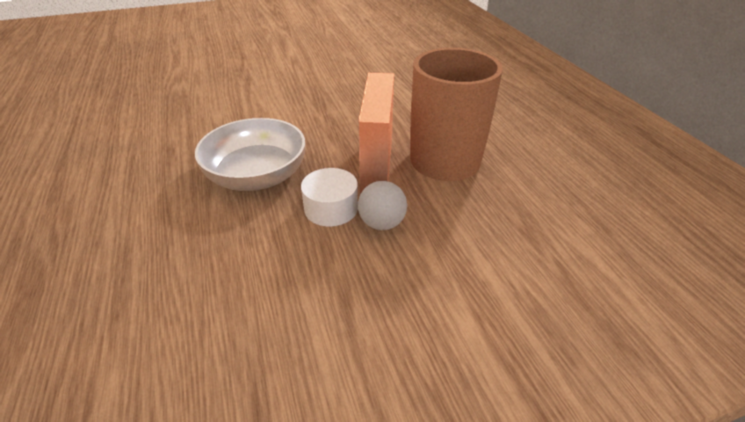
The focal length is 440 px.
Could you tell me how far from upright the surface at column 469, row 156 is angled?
3°
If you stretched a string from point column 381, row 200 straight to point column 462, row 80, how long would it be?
0.16m
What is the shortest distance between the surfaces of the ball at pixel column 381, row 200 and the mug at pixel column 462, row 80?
0.06m
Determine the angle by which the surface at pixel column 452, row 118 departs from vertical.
1°
